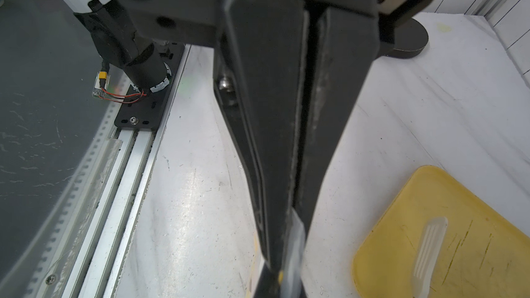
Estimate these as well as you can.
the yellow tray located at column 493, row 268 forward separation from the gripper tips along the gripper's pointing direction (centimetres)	12
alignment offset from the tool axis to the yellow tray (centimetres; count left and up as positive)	[-29, -18]
